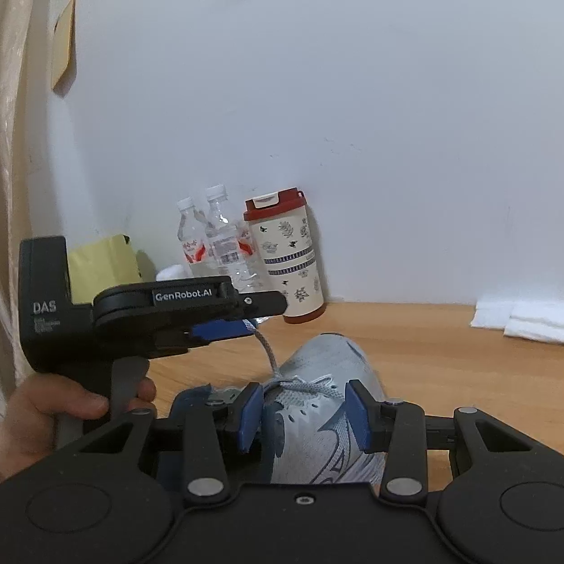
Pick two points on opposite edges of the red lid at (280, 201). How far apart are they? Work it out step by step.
True size: about 8.3 cm
Edge pixels: (244, 212), (303, 196)
Size in pixels = sqrt((303 - 244)^2 + (212 - 196)^2) = 61 px
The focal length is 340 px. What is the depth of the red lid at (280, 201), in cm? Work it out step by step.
Depth = focal length * true size / size in pixels = 340 * 8.3 / 61 = 46.3 cm
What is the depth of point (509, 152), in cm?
28.1
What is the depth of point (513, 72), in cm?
23.0
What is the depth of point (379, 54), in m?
0.300
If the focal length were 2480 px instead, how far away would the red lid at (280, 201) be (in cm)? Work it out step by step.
Depth = focal length * true size / size in pixels = 2480 * 8.3 / 61 = 337.4 cm
